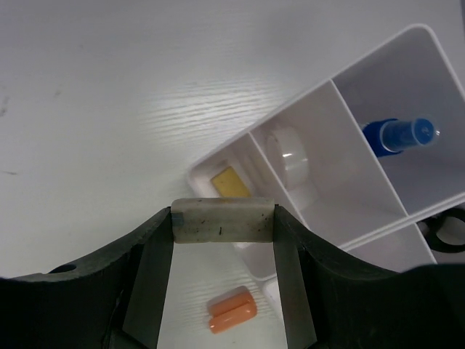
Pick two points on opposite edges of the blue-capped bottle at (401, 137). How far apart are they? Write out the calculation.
Physical size ≈ 1.8 cm
Endpoints: (398, 119), (404, 150)
Size in the image = √((404 − 398)² + (150 − 119)²) = 32 px
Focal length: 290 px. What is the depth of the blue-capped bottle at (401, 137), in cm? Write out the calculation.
Depth = focal length × physical size / size in the image = 290 × 1.8 / 32 = 16.3 cm
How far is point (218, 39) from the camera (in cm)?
25.9
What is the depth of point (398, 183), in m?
0.198
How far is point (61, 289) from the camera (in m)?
0.052
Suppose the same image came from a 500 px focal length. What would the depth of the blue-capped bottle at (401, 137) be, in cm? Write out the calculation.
Depth = focal length × physical size / size in the image = 500 × 1.8 / 32 = 28.1 cm
